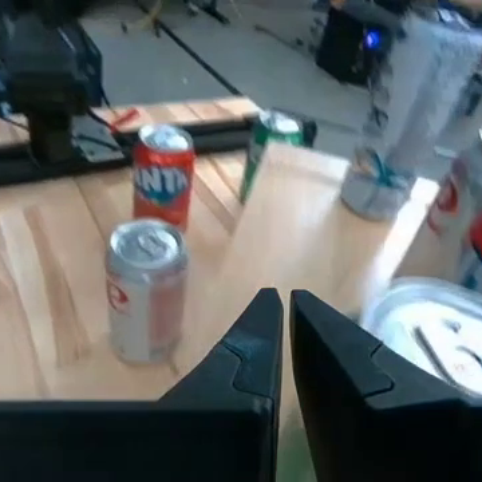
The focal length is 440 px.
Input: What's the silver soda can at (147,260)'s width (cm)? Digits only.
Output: 5.8
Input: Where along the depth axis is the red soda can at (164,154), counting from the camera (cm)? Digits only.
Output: 44.2
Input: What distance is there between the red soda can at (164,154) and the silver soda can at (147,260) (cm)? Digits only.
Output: 15.8
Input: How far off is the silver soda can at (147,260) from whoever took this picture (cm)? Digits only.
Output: 32.1
